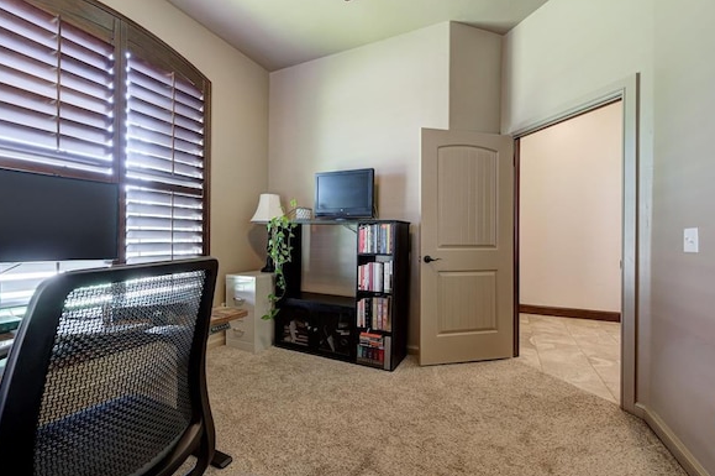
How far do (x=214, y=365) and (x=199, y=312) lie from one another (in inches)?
81.5

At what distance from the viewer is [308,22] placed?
2.90m

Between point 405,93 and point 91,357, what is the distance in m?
3.07

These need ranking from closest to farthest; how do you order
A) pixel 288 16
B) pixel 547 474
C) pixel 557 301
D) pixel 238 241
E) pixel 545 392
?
pixel 547 474 < pixel 545 392 < pixel 288 16 < pixel 238 241 < pixel 557 301

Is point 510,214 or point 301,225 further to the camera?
point 301,225

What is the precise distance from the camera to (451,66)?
2887mm

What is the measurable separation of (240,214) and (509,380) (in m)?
2.85

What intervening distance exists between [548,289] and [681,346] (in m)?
3.04

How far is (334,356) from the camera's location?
286cm

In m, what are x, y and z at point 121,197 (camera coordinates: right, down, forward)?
(-1.71, -0.29, 2.33)

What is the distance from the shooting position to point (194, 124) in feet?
9.46

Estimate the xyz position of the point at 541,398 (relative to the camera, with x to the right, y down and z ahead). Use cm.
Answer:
(121, 106, 218)

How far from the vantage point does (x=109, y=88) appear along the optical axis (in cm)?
225

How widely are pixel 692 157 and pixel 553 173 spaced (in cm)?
316

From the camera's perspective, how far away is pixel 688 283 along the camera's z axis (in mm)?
1595

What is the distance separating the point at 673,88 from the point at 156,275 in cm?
246

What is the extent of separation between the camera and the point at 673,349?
1.71 meters

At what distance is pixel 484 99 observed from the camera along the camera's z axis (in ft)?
9.90

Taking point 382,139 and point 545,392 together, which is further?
point 382,139

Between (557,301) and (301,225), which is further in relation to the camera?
(557,301)

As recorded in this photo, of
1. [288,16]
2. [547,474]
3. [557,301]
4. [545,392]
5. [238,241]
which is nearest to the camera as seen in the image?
[547,474]

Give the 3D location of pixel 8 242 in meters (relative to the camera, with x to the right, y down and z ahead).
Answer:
(-1.55, 0.02, 1.41)

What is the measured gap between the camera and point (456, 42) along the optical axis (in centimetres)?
290
